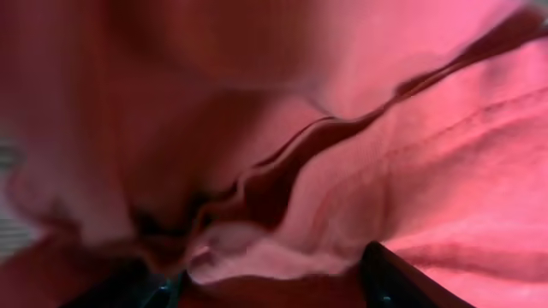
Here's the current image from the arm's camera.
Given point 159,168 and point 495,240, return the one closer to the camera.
point 159,168

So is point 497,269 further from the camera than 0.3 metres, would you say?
no

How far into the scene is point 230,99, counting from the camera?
0.080 metres

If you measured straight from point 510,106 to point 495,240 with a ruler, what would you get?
0.056 metres

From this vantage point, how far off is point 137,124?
0.081 metres

